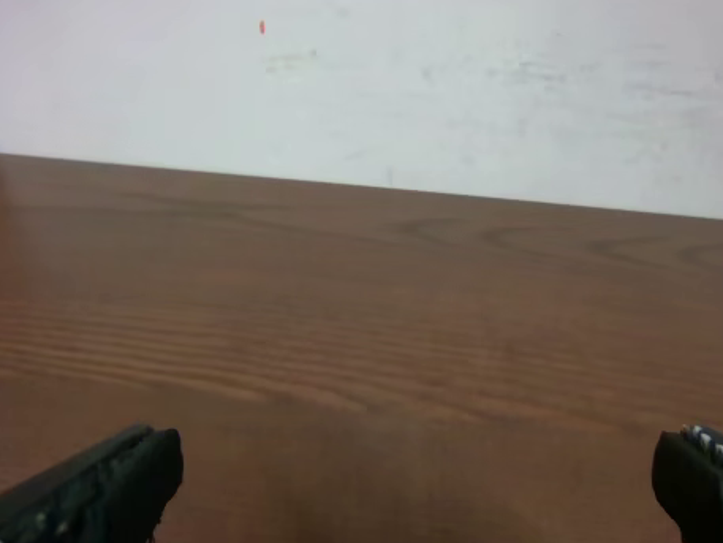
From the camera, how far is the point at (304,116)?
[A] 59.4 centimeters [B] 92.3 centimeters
A
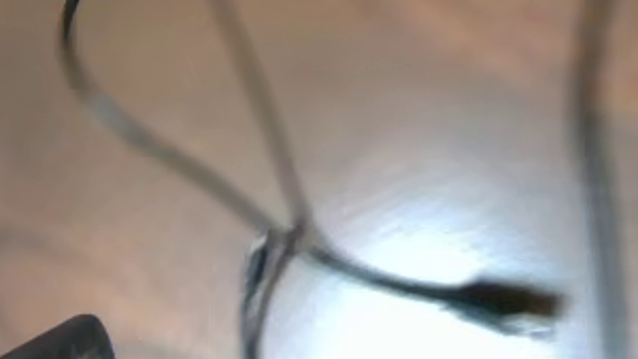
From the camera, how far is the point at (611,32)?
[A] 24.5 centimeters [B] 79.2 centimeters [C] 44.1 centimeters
A
